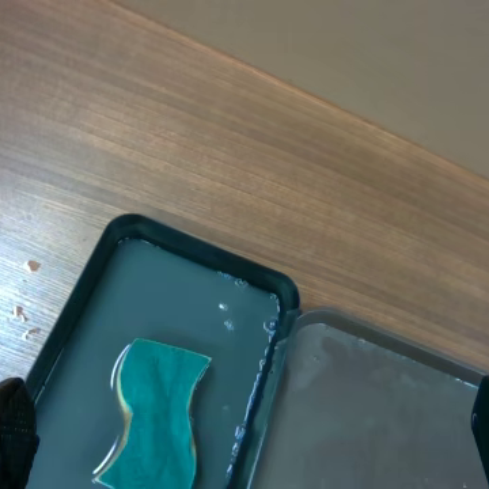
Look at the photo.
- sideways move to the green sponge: Left: 3 inches.
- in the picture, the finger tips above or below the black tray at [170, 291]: Below.
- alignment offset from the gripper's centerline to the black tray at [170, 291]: Left: 3 inches and down: 6 inches.
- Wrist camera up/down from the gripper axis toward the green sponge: Down.
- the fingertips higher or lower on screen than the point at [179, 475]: Higher.
